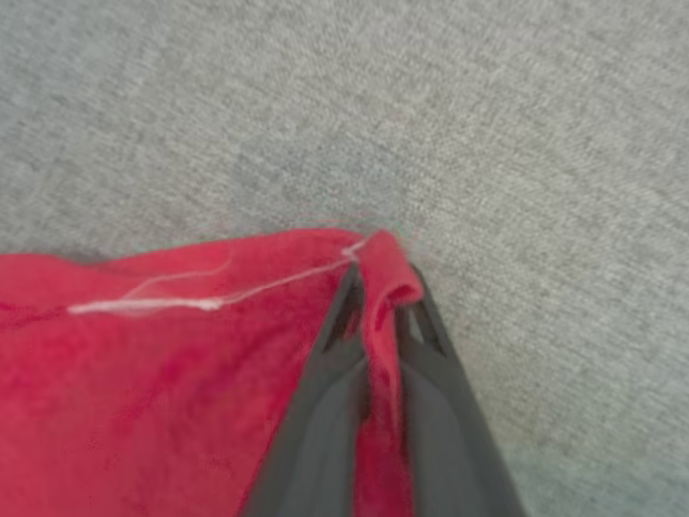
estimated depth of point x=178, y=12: 9.8 cm
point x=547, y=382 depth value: 10.1 cm
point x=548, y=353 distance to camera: 10.0 cm
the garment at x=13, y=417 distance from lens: 9.9 cm
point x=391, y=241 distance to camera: 9.6 cm
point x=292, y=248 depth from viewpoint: 9.6 cm
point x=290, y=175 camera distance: 10.0 cm
